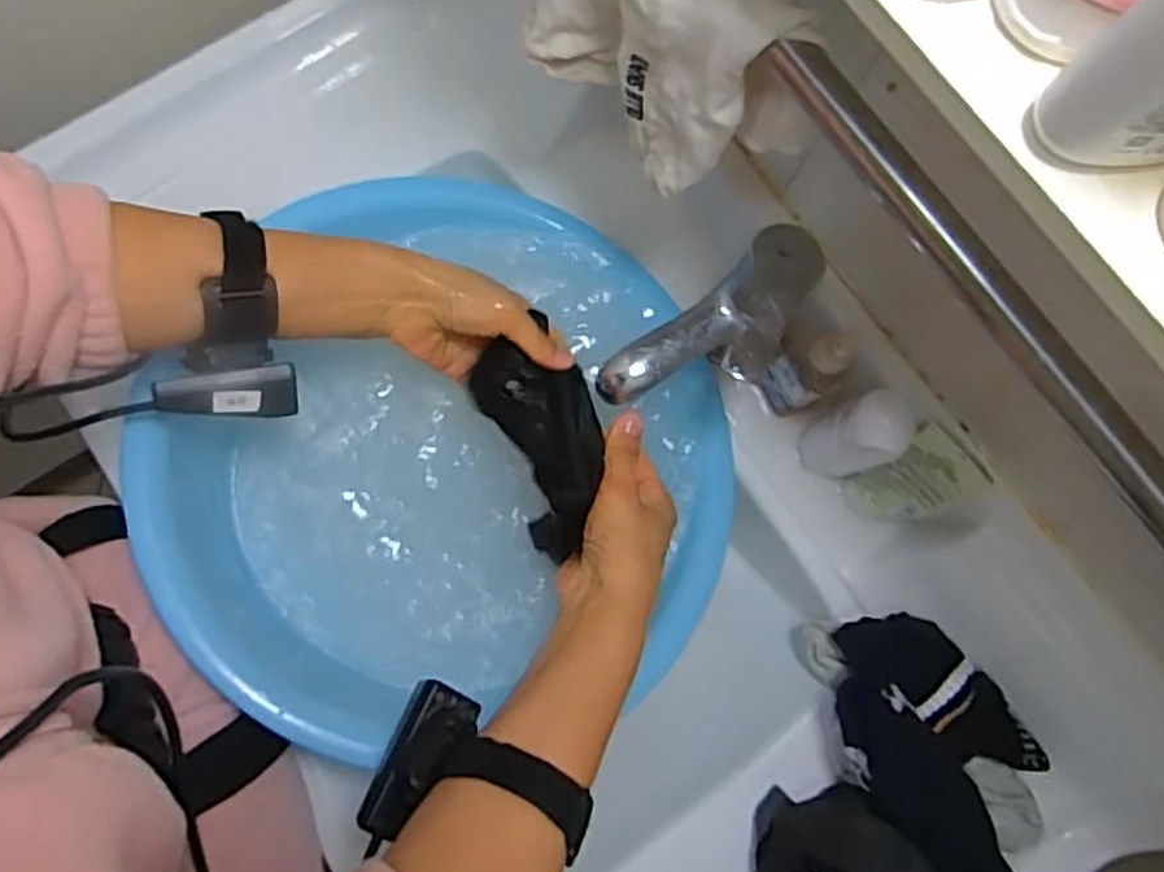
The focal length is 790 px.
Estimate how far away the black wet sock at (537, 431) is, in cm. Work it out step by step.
Edge pixels: (491, 340), (580, 551)
Physical size ≈ 13.9 cm
Size in pixels = sqrt((580 - 491)^2 + (551 - 340)^2) = 229 px
Distance = focal length * physical size / size in pixels = 790 * 13.9 / 229 = 48.0 cm
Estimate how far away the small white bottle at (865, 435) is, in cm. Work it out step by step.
Edge pixels: (804, 468), (912, 410)
Physical size ≈ 7.8 cm
Size in pixels = sqrt((912 - 804)^2 + (468 - 410)^2) = 123 px
Distance = focal length * physical size / size in pixels = 790 * 7.8 / 123 = 50.1 cm
